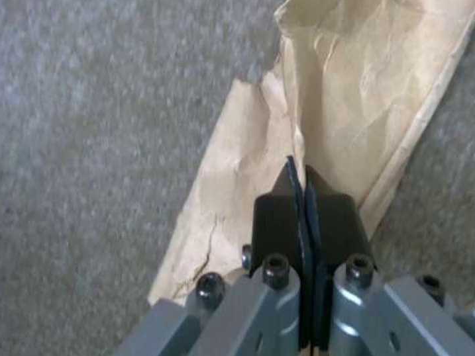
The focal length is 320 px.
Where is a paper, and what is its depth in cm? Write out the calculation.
Pixel: (376, 28)
Endpoints: (233, 83), (404, 167)
Apparent span = sqrt((404 - 233)^2 + (167 - 83)^2) = 191 px
Physical span ≈ 9.1 cm
Depth = focal length * physical span / apparent span = 320 * 9.1 / 191 = 15.2 cm
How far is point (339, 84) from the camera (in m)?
0.153
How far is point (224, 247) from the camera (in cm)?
15.1
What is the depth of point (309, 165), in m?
0.138
